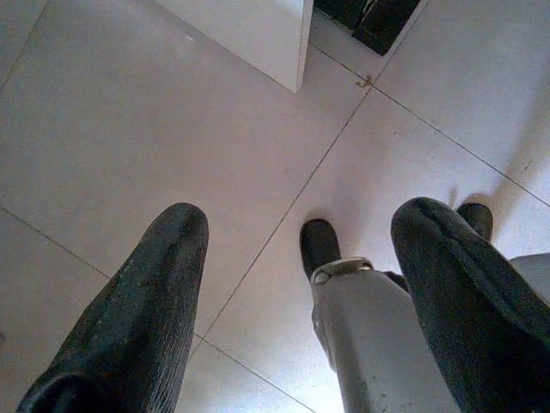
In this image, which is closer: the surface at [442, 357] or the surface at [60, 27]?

The surface at [442, 357].

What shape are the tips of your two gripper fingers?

The tips of my fingers are rounded.

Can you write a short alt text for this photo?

A robot gripper's two dark fingers point down over a pale tiled floor, with a person in grey trousers and dark shoes standing below.

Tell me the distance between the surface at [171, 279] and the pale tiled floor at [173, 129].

23.4 inches.

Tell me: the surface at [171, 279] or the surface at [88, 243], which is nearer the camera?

The surface at [171, 279].

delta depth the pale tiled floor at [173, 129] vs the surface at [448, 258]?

21.4 inches.

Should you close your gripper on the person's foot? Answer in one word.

No

